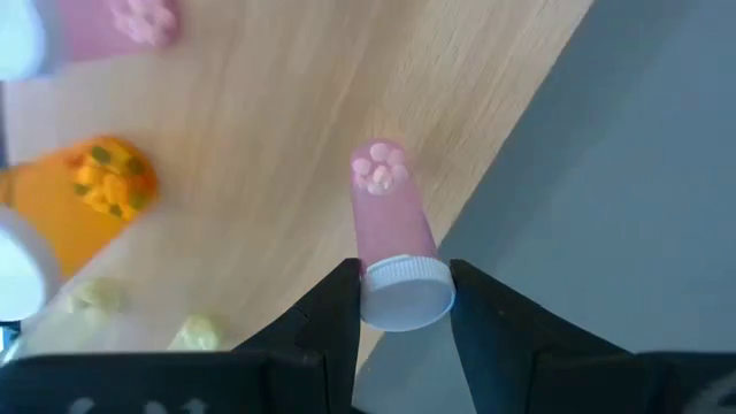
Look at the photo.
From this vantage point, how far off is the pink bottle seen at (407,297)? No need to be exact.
10 cm.
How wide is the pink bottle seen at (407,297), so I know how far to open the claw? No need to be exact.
2 cm.
